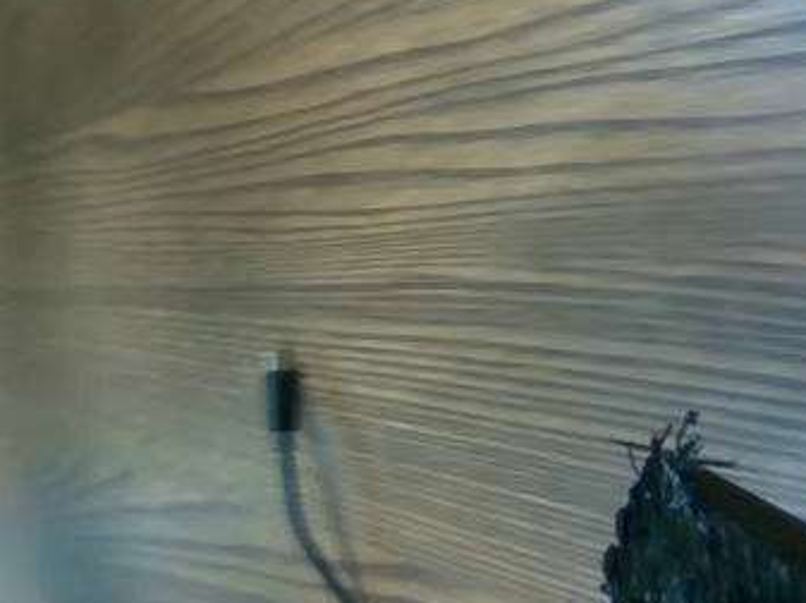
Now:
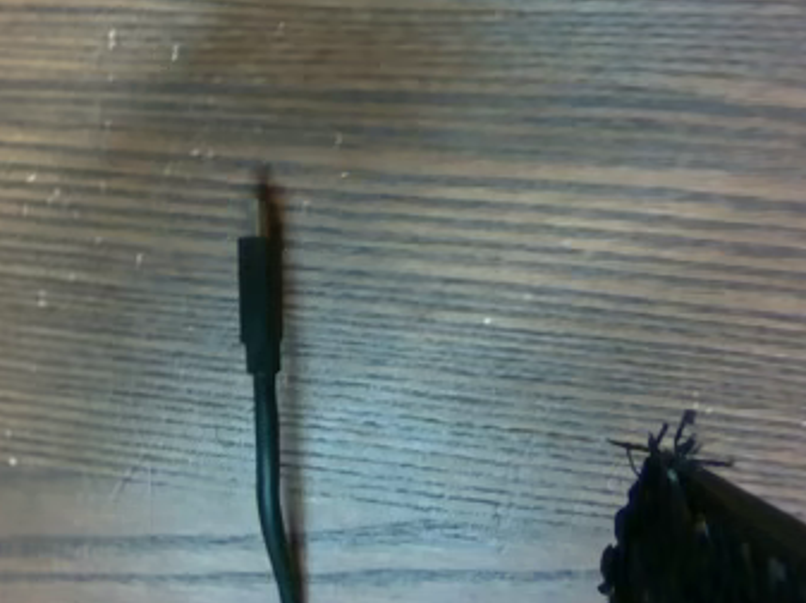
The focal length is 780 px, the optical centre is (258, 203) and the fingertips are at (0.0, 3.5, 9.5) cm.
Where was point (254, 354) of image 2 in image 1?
[279, 441]
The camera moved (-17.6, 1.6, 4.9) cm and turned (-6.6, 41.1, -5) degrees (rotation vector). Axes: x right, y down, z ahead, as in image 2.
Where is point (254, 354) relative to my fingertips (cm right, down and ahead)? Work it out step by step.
In image 1: (279, 441)
Lens distortion: small
Corrected for the turn = (279, 441) rotated by (6.6, -41.1, 5) degrees = (-401, 369)
Disparity in x = -401 - 254 = -655 px
Pixels from centre = -401 - 258 = -659 px
Depth = (focal length * move right - pixels from centre * move ahead) / disparity = (780 * (-17.6) - (-659) * 4.9) / (-655) = (-13728 - (-3229.1)) / (-655) = -10498.9 / (-655) = 16.0 cm
Right of the camera = (x - centre x) * depth / focal length = (254 - 258) * 16.0 / 780 = -0.1 cm
Down from the camera = (y - centre y) * depth / focal length = (354 - 203) * 16.0 / 780 = 3.1 cm
From the fingertips = (right, down, depth) - fingertips = (-0.1, 3.1, 16.0) - (0.0, 3.5, 9.5) = (-0.1, -0.4, 6.5) cm
Between the fingers? no
